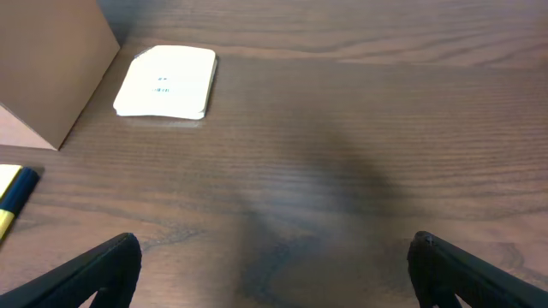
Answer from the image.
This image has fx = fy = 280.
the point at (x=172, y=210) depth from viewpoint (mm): 200
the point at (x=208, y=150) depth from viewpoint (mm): 227
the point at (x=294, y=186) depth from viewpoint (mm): 211
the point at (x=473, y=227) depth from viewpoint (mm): 194
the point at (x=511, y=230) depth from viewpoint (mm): 192
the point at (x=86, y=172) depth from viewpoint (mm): 216
